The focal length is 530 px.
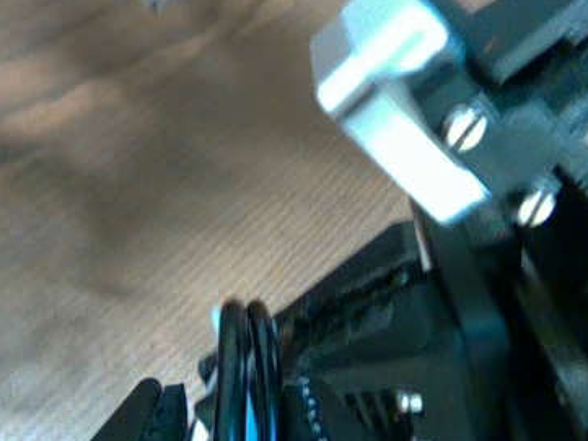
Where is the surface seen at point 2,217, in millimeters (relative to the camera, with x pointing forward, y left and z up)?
(221, 129, 1)

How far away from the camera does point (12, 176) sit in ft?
0.746

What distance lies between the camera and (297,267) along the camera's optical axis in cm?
31.2

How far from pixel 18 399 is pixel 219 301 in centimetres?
10.6

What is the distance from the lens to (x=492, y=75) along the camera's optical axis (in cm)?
9.2

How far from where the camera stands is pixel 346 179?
0.354m

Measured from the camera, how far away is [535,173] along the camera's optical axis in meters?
0.099

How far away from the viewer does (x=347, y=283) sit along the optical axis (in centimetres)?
14.7

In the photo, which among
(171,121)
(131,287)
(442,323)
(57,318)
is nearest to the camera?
(442,323)

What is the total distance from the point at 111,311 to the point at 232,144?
0.392 feet

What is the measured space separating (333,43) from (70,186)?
0.185 m

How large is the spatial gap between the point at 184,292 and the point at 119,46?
0.448ft

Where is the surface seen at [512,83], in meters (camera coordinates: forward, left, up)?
(0.094, -0.037, 0.023)

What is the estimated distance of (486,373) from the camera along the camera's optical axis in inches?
4.50

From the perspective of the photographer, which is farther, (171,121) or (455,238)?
(171,121)

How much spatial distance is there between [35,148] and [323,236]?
0.173m

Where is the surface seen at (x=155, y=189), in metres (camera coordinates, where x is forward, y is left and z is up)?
(0.270, 0.072, 0.016)

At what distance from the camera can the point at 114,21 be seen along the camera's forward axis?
0.914 ft

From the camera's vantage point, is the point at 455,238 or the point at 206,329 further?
the point at 206,329

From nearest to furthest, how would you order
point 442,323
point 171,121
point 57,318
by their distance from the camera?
point 442,323 < point 57,318 < point 171,121

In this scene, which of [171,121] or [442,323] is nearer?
[442,323]

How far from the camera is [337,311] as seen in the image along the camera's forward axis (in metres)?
0.142

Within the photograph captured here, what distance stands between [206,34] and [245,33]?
1.17 inches
